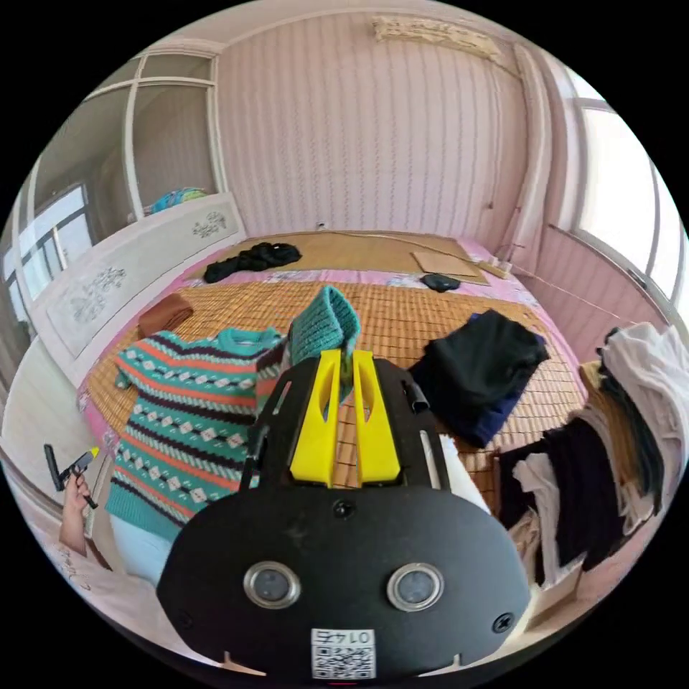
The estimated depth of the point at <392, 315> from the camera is 63.5 centimeters.
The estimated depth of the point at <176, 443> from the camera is 32.5 centimeters.
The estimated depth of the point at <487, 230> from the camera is 131.2 centimeters.
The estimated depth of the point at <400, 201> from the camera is 133.6 centimeters.
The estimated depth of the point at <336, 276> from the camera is 86.5 centimeters.
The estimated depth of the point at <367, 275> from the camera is 86.1 centimeters.
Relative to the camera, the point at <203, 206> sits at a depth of 114.6 centimeters.
